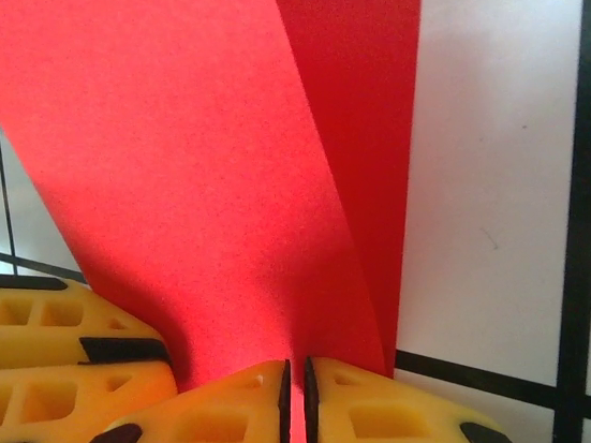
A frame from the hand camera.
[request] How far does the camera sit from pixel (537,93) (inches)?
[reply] 2.5
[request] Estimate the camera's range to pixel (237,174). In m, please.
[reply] 0.079
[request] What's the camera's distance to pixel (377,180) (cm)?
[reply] 7.6
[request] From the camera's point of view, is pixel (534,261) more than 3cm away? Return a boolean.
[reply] True
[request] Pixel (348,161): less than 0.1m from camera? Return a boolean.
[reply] True
